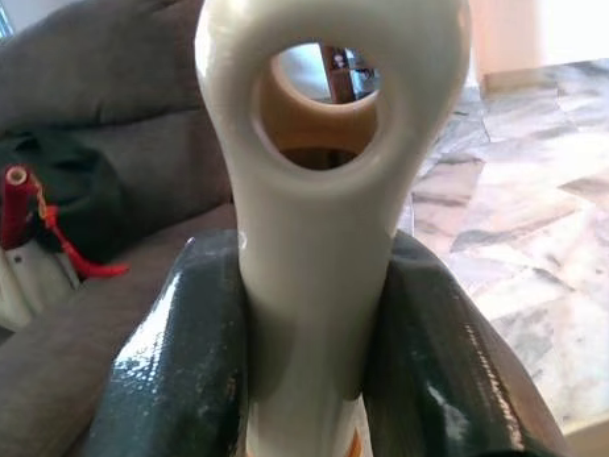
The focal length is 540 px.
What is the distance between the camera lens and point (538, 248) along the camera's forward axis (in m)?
1.415

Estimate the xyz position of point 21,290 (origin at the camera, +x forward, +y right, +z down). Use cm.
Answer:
(79.2, -43.6, 9.6)

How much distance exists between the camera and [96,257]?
0.794 meters

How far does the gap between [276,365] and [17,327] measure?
893 millimetres

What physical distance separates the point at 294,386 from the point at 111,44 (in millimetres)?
856

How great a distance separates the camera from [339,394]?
84 mm

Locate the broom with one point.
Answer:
[327,163]

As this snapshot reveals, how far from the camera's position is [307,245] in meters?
0.064

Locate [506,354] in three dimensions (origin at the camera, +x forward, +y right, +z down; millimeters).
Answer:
(68, 25, 15)

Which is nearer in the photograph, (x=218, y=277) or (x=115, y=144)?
(x=218, y=277)

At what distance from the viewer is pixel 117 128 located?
0.856 meters

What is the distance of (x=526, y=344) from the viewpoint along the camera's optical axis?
3.751ft

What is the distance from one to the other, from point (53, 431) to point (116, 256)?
302 mm

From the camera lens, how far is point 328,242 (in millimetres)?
64

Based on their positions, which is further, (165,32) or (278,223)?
(165,32)

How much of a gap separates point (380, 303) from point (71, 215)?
0.759 metres

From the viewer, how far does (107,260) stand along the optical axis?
0.797m

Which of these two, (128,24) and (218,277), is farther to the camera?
(128,24)
